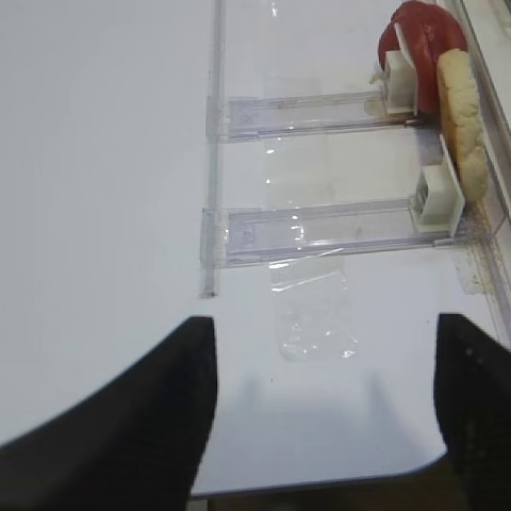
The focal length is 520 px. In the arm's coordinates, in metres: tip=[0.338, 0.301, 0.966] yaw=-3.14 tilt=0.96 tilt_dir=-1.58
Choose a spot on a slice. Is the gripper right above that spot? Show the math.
Slice: pixel (460, 98)
Spot straight below the gripper: (320, 471)
Offset right in the picture ≈ 0.073 m
Offset up in the picture ≈ 0.163 m
Picture right, in the arm's axes = (cos(yaw), sin(yaw)) = (cos(-3.14), sin(-3.14)) = (-1.000, -0.002)
Picture up, in the arm's axes = (-sin(yaw), cos(yaw)) = (0.002, -1.000)
Move = offset right * picture right + offset up * picture up = 0.073 * (-1.000, -0.002) + 0.163 * (0.002, -1.000) = (-0.073, -0.163) m
Goal = tip + move = (0.338, 0.301) + (-0.073, -0.163) = (0.265, 0.138) m
Distance to move = sqrt((-0.073)^2 + (-0.163)^2) = 0.179 m
Lined up (within 0.02 m)? 0.179 >= 0.02, so no
